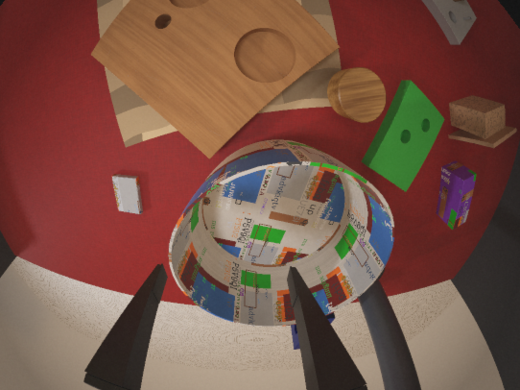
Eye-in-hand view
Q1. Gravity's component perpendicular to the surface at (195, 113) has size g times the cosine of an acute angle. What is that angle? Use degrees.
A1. Approx. 0 degrees

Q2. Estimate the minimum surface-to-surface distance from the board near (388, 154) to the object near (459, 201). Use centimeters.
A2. Approx. 6.8 cm

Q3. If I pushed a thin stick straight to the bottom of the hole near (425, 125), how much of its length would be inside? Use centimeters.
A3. Approx. 1.3 cm

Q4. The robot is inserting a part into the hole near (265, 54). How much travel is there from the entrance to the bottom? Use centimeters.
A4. Approx. 1.2 cm

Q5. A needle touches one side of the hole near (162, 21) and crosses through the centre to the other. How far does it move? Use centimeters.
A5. Approx. 1.7 cm

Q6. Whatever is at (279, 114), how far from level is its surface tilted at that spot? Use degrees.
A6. Approx. 3 degrees

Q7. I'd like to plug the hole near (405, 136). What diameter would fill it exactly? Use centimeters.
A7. Approx. 1.8 cm

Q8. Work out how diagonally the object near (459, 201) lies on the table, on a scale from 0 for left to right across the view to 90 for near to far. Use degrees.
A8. Approx. 69 degrees

